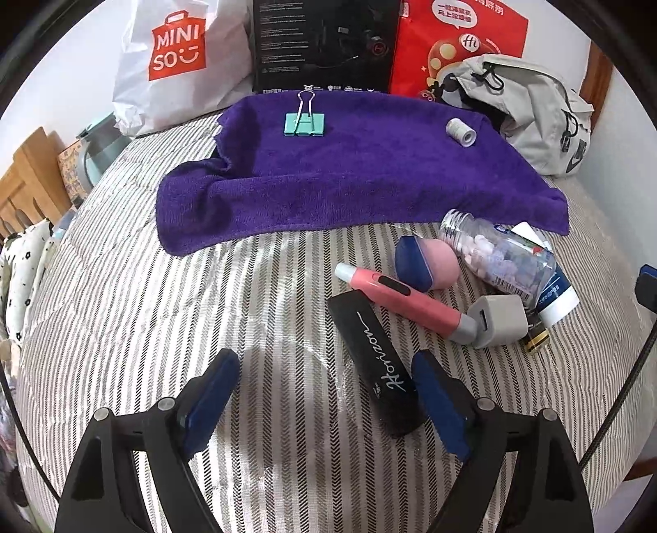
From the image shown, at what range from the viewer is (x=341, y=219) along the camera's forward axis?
0.164 metres

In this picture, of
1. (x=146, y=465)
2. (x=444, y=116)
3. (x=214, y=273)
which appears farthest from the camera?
(x=444, y=116)

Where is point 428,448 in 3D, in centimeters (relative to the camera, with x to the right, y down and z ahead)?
(5.2, 8.2, 9.9)

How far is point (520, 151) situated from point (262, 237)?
0.388 meters

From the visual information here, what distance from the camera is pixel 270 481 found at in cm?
9.1

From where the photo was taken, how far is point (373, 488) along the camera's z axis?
0.292ft

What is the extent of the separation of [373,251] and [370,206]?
3.0 cm

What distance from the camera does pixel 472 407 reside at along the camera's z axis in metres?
0.066

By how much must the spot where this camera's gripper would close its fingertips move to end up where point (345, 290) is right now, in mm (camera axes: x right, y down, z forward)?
(13, -32, 15)

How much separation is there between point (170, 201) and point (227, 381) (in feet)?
0.364

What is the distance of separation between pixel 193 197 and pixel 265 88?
30.8 cm

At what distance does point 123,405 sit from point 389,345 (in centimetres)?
15.8

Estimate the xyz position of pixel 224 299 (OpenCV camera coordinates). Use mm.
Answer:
(-59, 9, 141)

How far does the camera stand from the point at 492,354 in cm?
12.4

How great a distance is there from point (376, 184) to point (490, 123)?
282 millimetres

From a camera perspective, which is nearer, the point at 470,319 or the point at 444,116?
the point at 470,319

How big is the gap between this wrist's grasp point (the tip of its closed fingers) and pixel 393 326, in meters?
0.041

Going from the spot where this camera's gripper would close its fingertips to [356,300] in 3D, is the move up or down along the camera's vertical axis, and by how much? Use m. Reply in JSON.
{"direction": "up", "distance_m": 0.026}

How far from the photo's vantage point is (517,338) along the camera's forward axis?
0.111 m

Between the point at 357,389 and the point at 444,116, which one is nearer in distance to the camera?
the point at 357,389

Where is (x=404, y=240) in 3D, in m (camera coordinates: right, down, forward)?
(0.047, -0.026, 0.143)

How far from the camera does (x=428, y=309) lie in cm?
12.5

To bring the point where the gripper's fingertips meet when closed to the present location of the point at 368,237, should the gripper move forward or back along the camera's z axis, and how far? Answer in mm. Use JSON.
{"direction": "forward", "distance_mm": 38}

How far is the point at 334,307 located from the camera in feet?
0.430

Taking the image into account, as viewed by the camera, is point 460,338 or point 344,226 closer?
point 460,338

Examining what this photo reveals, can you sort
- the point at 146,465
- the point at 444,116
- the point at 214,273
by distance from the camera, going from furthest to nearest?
the point at 444,116
the point at 214,273
the point at 146,465

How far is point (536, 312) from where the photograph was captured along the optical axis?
0.421ft
